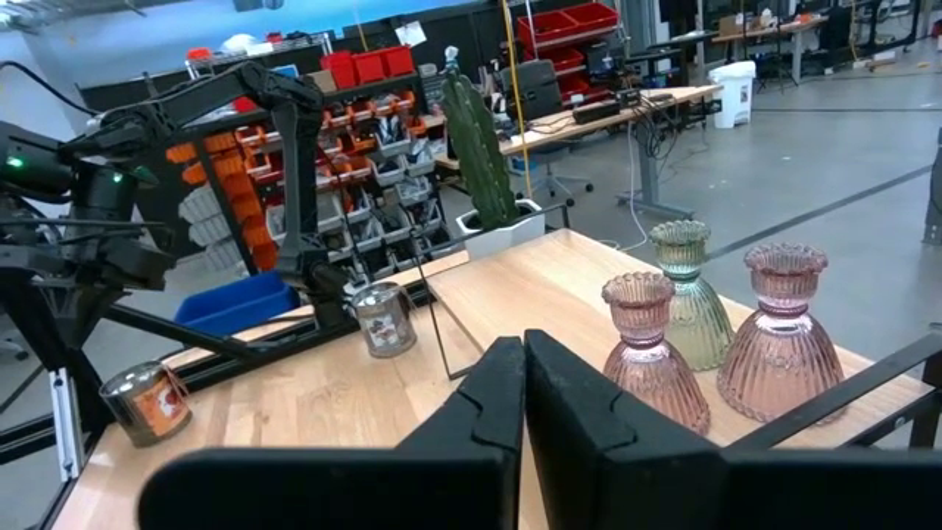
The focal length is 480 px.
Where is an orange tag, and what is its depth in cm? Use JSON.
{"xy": [162, 405], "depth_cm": 63.3}
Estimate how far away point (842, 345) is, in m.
1.692
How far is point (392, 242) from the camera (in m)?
2.374
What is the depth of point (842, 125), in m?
3.877
